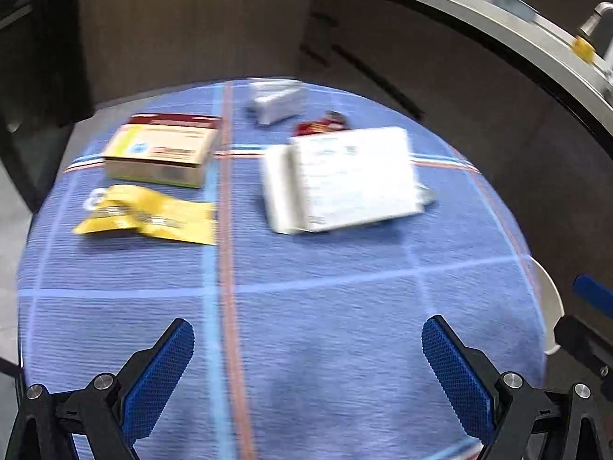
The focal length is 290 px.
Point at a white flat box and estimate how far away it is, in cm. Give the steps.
Position in the image: (341, 179)
Edge pixels: (337, 131), (352, 226)
Span in the image = sqrt((352 - 337)^2 + (226 - 131)^2) = 96 px
Real span ≈ 7.8 cm
Distance from the camera = focal length * real span / span in the image = 290 * 7.8 / 96 = 23.6 cm
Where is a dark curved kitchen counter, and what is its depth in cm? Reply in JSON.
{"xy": [410, 46], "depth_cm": 75.6}
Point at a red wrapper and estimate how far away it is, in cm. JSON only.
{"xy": [322, 126], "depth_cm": 27.6}
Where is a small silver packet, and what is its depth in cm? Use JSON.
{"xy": [275, 99], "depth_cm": 29.6}
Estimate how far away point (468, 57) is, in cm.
58.5
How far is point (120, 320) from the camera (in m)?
0.163
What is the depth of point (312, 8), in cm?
118.0
